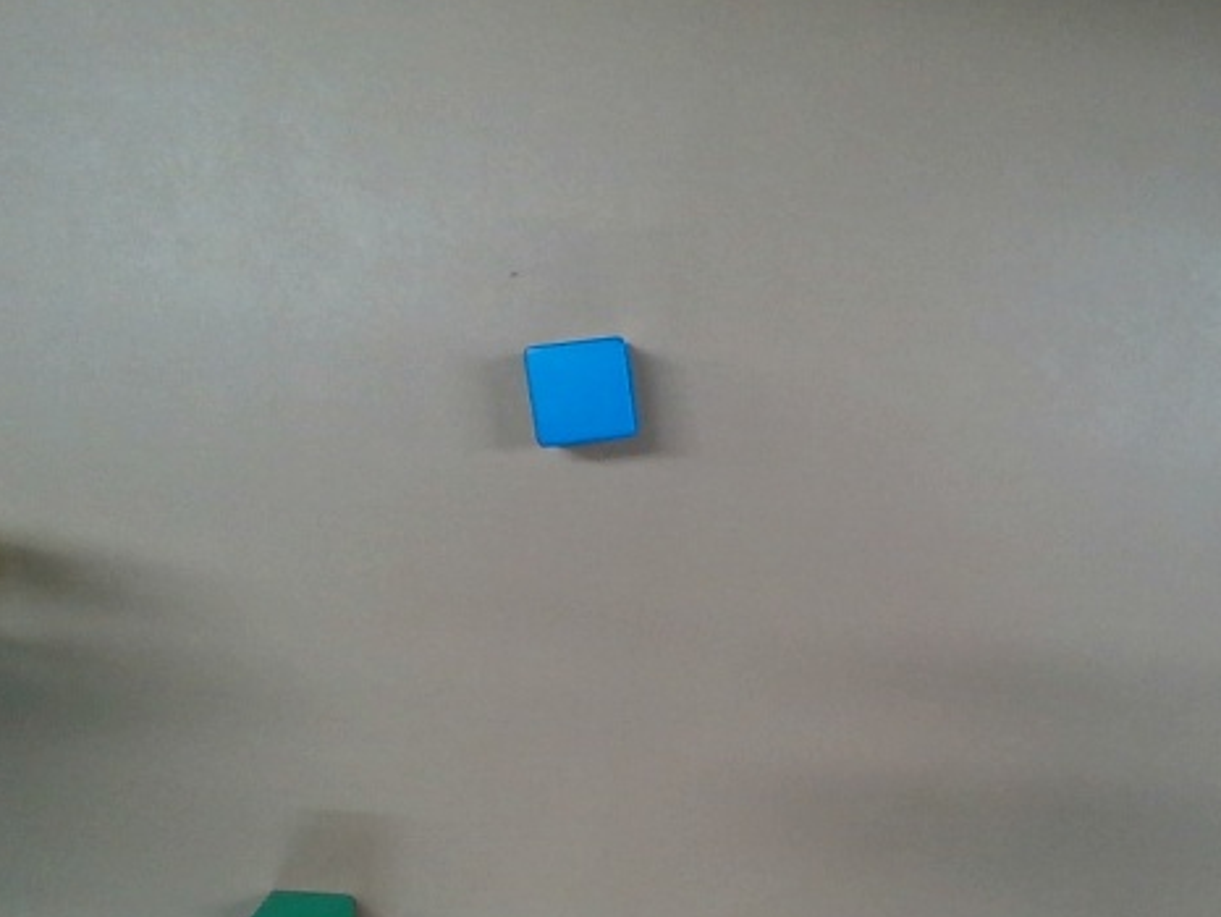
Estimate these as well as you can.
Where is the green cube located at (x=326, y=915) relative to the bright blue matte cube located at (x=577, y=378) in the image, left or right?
left

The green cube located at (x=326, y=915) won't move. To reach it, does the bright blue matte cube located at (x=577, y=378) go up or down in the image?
down

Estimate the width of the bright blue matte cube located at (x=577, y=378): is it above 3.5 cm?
yes

